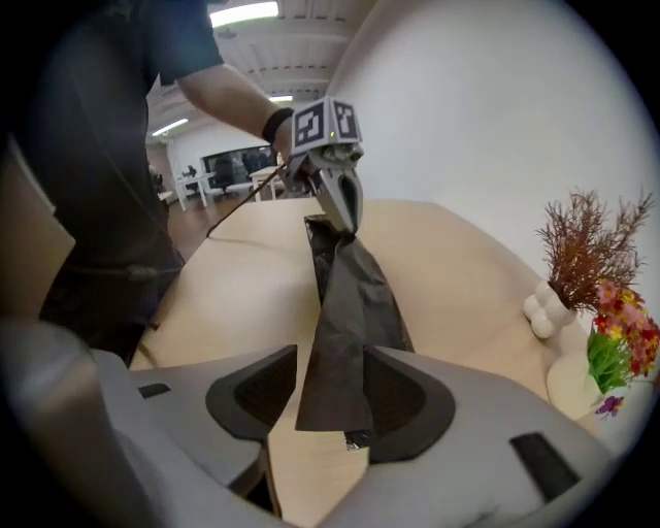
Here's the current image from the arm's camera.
depth reading for the pale matte wooden table seen at <227, 300> (cm):
20.1
the spot at <391, 397> depth value (cm):
6.9
depth at the spot at <391, 201> (cm):
68.5
farther from viewpoint the spot at <281, 141> vs the spot at <236, 191>:
spot at <236, 191>
distance between the spot at <391, 397> and the pale matte wooden table seen at <227, 300> (cm):
23.0
measured depth of the spot at <307, 357> (cm):
14.9
